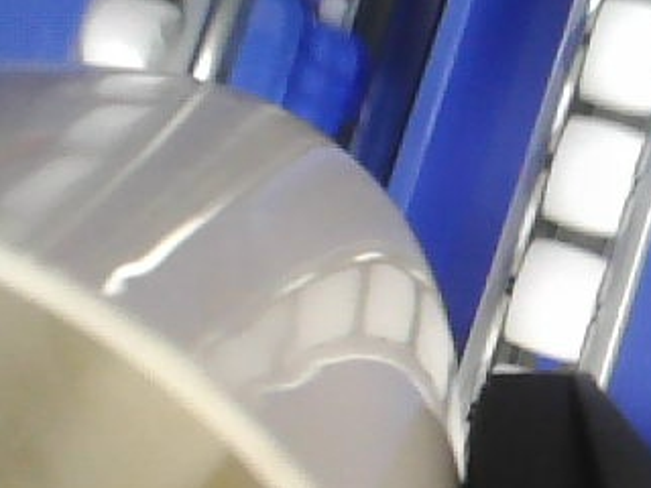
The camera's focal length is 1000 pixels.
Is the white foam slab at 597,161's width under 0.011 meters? no
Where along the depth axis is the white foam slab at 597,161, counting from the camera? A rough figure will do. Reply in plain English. The white foam slab at 597,161 lies at roughly 27 centimeters from the camera.
